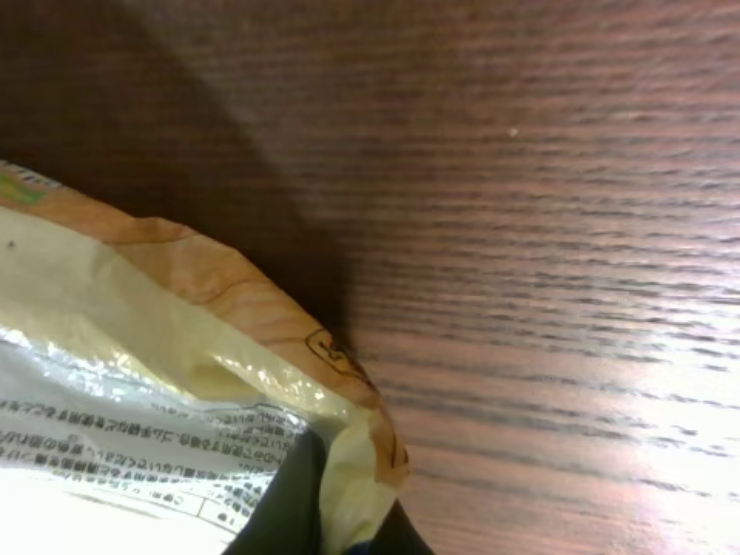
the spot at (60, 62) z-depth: 8 cm.
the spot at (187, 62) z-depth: 8 cm.
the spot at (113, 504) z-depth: 9 cm.
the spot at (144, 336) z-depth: 8 cm.
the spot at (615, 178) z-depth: 7 cm.
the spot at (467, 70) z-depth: 7 cm.
